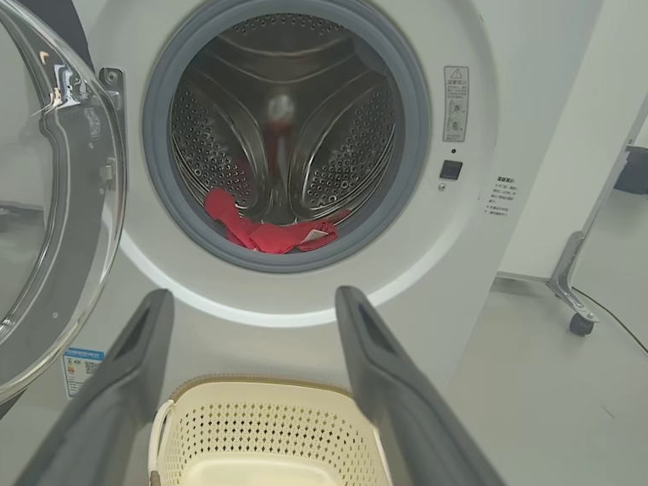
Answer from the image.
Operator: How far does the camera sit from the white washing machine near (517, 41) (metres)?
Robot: roughly 0.401 metres
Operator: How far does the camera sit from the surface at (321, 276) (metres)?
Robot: roughly 0.492 metres
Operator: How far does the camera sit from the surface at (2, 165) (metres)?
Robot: roughly 0.221 metres
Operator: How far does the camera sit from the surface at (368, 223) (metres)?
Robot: roughly 0.468 metres
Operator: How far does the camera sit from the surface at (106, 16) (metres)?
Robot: roughly 0.321 metres
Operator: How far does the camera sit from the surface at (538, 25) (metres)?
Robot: roughly 0.399 metres
